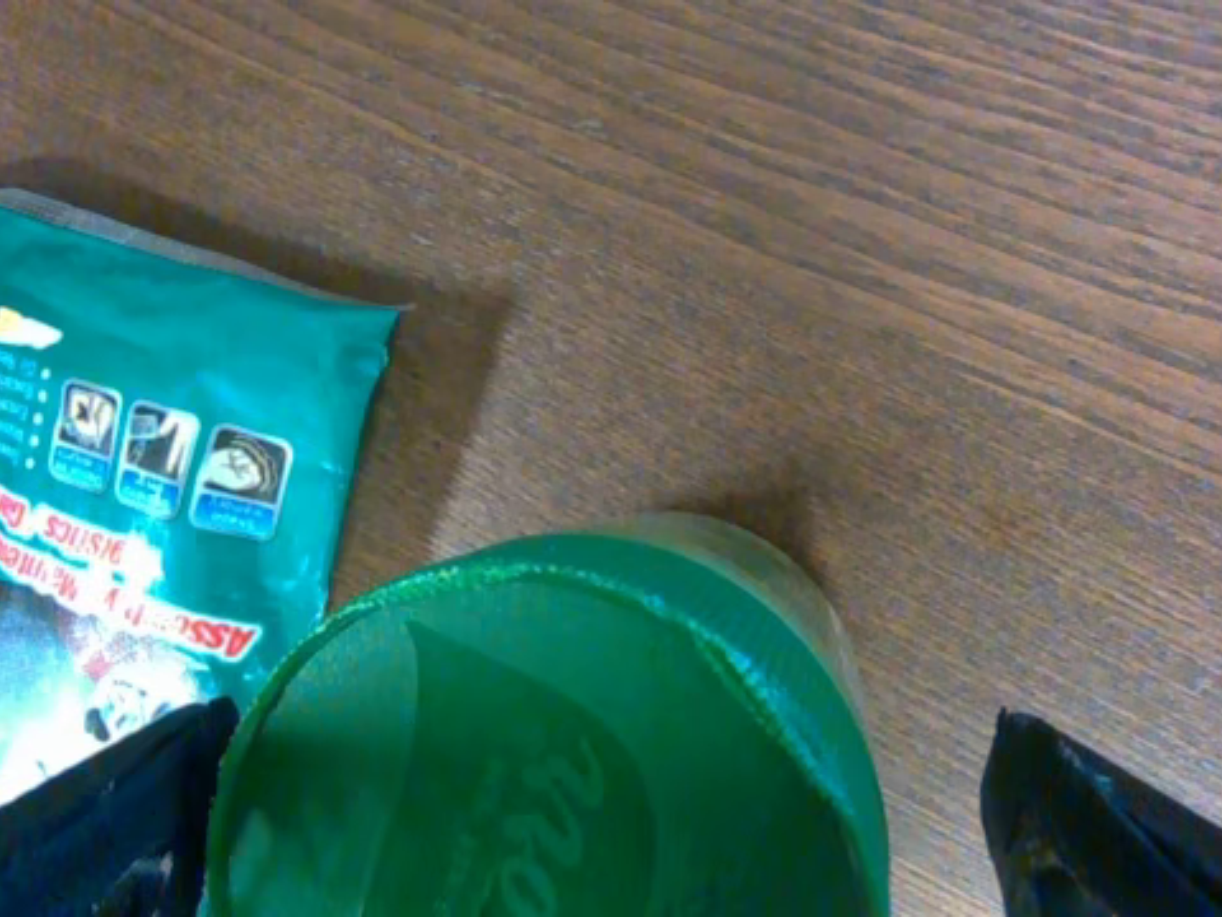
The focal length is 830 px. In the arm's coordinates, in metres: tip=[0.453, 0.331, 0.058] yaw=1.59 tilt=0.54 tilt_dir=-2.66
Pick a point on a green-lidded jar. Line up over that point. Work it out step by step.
Green-lidded jar: at (548, 737)
Going straight down, the gripper lands at: (594, 759)
Gap right in the image ~ 0.002 m
Gap up in the image ~ 0.009 m
Image right, in the arm's axes = (cos(yaw), sin(yaw)) = (cos(1.59), sin(1.59)) = (-0.019, 1.000)
Image up, in the arm's axes = (-sin(yaw), cos(yaw)) = (-1.000, -0.019)
Move = gap right * image right + gap up * image up = 0.002 * (-0.019, 1.000) + 0.009 * (-1.000, -0.019) = (-0.009, 0.002) m
New position = tip + move = (0.453, 0.331) + (-0.009, 0.002) = (0.444, 0.333) m
Length of the move = sqrt((-0.009)**2 + 0.002**2) = 0.009 m
Lined up before moving (within 0.02 m)? 0.009 < 0.02, so yes
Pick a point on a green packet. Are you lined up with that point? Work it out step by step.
Green packet: at (120, 390)
Going straight down, the gripper lands at: (594, 759)
Gap right in the image ~ -0.105 m
Gap up in the image ~ 0.050 m
Image right, in the arm's axes = (cos(yaw), sin(yaw)) = (cos(1.59), sin(1.59)) = (-0.019, 1.000)
Image up, in the arm's axes = (-sin(yaw), cos(yaw)) = (-1.000, -0.019)
Move = gap right * image right + gap up * image up = -0.105 * (-0.019, 1.000) + 0.050 * (-1.000, -0.019) = (-0.048, -0.106) m
New position = tip + move = (0.453, 0.331) + (-0.048, -0.106) = (0.405, 0.225) m
Length of the move = sqrt((-0.048)**2 + (-0.106)**2) = 0.116 m
Lined up (within 0.02 m)? 0.116 >= 0.02, so no
